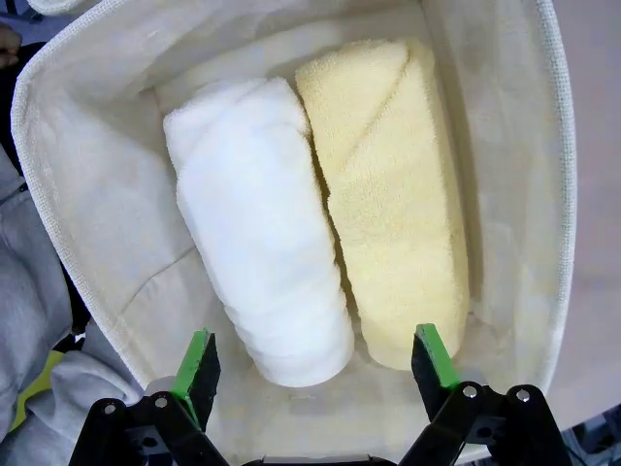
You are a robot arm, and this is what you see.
The span of the white towel from edge to edge is 83 millimeters.
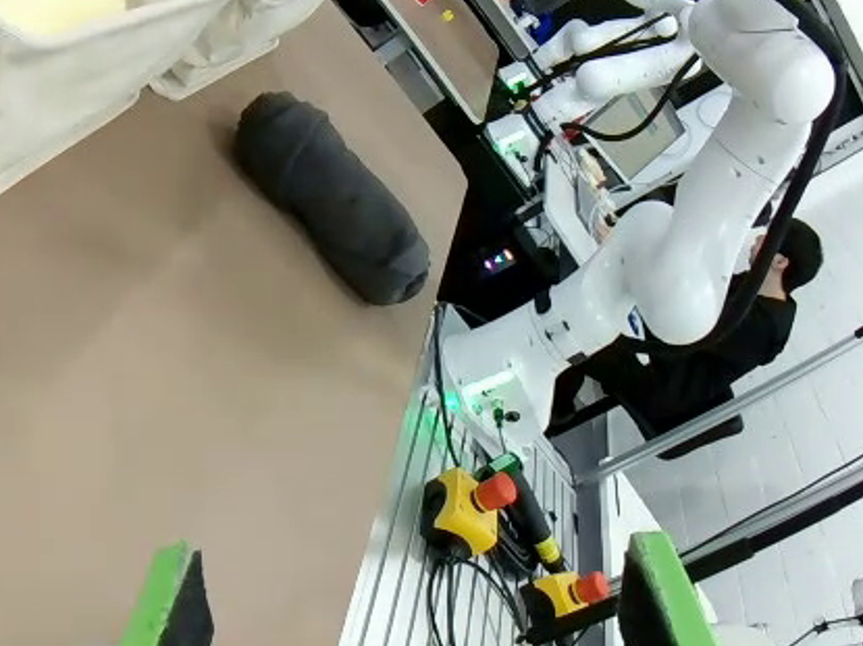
The span of the grey towel from edge to edge is 75 millimeters.
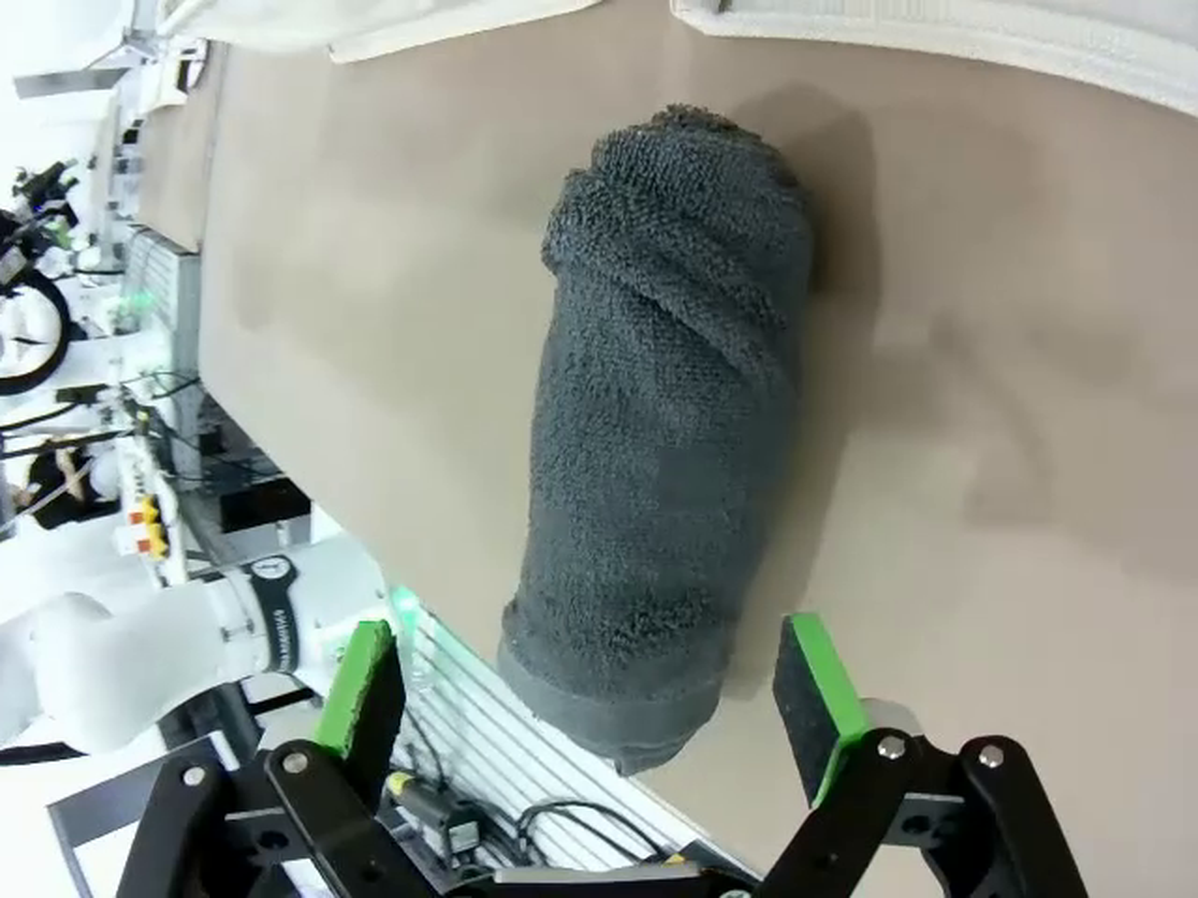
The span of the towel from edge to edge is 76 millimeters.
